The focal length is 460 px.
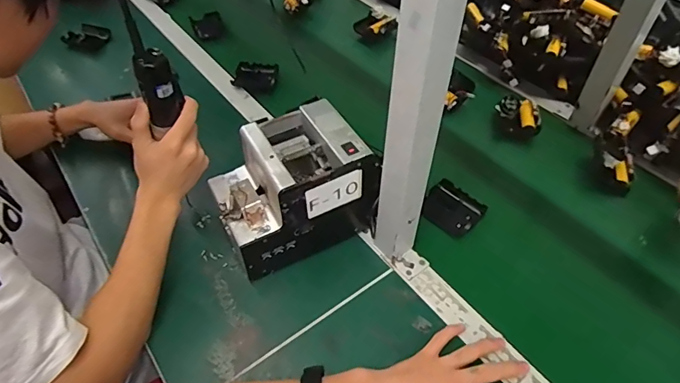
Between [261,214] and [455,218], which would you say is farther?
[455,218]

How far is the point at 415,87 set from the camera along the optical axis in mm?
406

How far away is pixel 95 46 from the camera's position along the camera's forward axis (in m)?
0.952

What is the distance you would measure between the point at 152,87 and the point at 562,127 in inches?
25.92

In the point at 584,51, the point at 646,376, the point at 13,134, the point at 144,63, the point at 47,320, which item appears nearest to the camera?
the point at 47,320

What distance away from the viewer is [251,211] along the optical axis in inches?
21.57

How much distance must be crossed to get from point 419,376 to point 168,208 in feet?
1.161

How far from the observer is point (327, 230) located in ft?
2.003

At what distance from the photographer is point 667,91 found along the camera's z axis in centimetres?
72.7

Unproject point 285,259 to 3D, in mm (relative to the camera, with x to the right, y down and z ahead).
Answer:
(-72, 90, 599)

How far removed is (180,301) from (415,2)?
441 millimetres

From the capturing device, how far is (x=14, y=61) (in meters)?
0.478

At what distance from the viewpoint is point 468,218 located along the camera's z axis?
65.3 centimetres

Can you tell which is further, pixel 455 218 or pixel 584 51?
pixel 584 51

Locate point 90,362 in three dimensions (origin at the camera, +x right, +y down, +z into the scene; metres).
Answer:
(-0.257, 0.176, 0.467)

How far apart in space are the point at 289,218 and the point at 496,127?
43.6 centimetres

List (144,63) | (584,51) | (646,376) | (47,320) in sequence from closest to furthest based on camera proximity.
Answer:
(47,320), (144,63), (646,376), (584,51)

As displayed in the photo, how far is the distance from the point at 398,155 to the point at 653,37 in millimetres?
554

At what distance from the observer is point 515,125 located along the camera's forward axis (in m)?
0.775

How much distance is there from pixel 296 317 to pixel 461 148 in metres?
0.427

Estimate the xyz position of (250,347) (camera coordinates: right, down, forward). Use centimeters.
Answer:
(-10.4, 18.2, 53.1)

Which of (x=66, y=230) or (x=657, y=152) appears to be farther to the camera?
(x=66, y=230)

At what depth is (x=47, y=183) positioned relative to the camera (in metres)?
1.480
